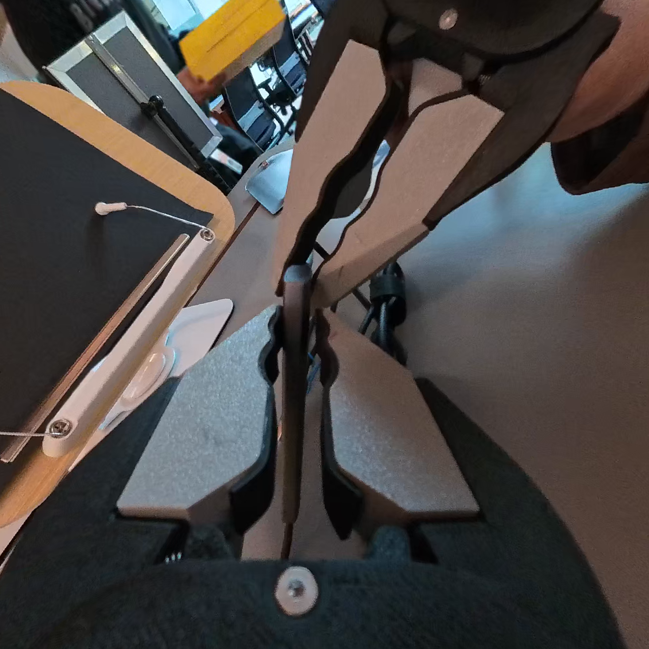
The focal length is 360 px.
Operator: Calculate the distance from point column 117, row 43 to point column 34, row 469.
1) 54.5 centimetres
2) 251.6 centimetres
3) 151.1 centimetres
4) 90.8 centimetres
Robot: 4)
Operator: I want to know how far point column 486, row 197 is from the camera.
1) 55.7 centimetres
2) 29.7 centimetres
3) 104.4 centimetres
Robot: 2)
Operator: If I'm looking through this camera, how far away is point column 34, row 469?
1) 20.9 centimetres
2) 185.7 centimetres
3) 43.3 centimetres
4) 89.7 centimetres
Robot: 1)
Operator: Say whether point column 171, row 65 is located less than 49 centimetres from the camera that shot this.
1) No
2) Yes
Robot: 1)
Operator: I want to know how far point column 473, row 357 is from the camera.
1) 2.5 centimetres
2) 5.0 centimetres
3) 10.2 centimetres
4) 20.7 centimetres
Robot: 4)
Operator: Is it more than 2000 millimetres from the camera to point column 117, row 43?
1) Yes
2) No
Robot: 2)
